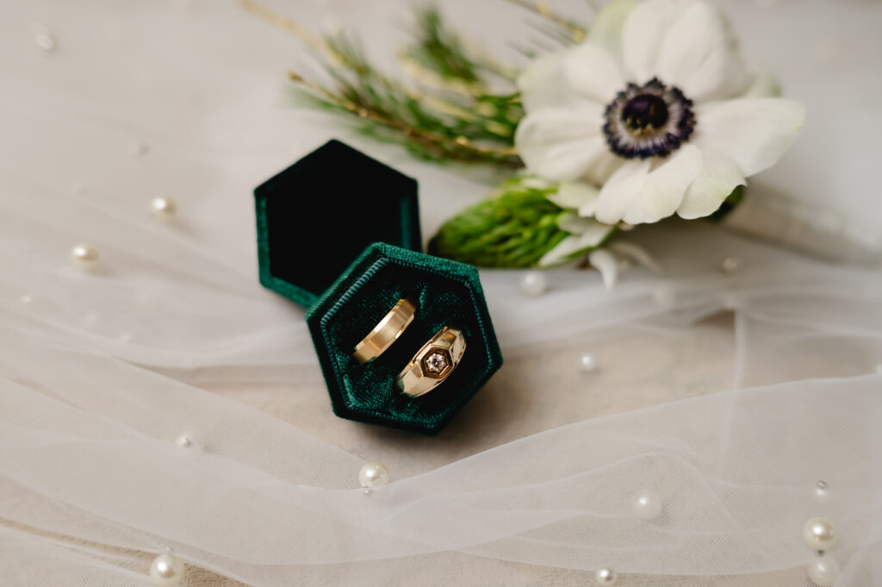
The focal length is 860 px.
**From where this photo was taken, how far away is the green leaf seen at [503, 228]? Measure in millimetres. No need to be exact. Say it as you would aloud.**
two hundred fifty-five millimetres

**Quick check: width of the dark flower center seen at [649, 121]? Measure in millimetres. No need to be exact. Say it as you would aloud.**
twenty-five millimetres

**I want to know how far the dark flower center seen at [649, 121] is from the green leaf seen at [503, 228]. Measure in millimetres. No need to be exact. Say it as you would aloud.**
fifty-two millimetres

**How long would the gold ring with diamond seen at [432, 363] be if I held it up to a ruler? Measure in millimetres. No need to be exact. Say it as you would aloud.**
twenty-one millimetres

**What width must the gripper clear to close on the green leaf seen at [503, 228]? Measure in millimetres. No need to be exact. Say it as you would aloud.**
twenty-one millimetres

**Work out how far the gold ring with diamond seen at [432, 363] is from the camera's viewpoint. Measure in millimetres. No need to be exact. Say it as you would aloud.**
two hundred fourteen millimetres

